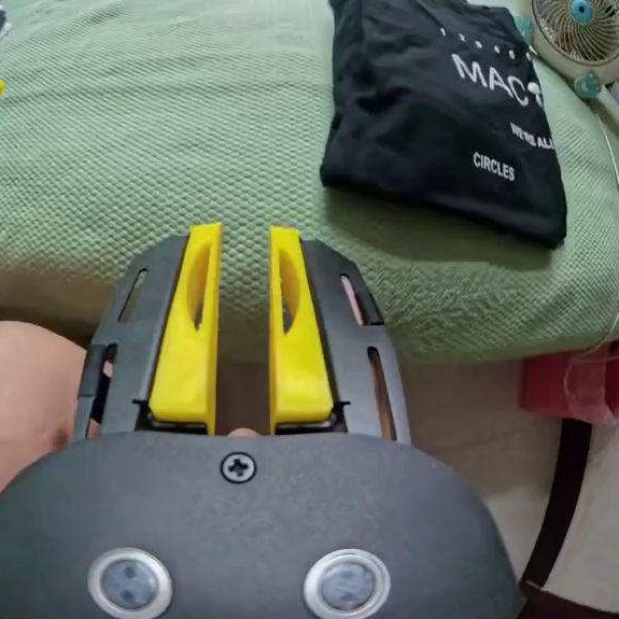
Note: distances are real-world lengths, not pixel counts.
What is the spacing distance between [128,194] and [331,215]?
0.181 meters

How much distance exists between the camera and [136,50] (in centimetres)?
24.3

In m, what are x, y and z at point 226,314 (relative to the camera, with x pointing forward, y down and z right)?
(0.228, 0.005, -0.063)

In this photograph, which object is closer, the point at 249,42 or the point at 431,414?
the point at 249,42

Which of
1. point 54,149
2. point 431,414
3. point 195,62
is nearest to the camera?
point 54,149

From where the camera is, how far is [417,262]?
254 millimetres

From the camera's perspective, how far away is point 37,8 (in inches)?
8.69

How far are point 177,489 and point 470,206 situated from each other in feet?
0.938

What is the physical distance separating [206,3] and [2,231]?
0.430m

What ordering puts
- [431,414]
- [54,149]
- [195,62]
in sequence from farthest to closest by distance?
[431,414], [195,62], [54,149]

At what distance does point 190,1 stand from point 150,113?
259mm

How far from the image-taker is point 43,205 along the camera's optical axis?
0.205 metres

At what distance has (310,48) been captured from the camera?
0.915 ft

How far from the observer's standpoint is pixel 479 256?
26.8 cm

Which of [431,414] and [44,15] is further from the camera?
[431,414]

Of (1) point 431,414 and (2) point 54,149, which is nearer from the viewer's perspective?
(2) point 54,149

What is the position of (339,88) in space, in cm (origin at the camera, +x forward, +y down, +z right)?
(24.7, -21.3, 3.9)

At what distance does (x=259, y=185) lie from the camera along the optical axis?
24.0 centimetres

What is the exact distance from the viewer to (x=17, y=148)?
0.200m

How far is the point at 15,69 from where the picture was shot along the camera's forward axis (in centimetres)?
20.2

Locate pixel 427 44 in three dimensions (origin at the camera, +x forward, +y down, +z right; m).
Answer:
(0.234, -0.270, 0.146)

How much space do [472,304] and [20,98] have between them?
1.944ft

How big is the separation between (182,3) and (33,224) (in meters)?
0.397
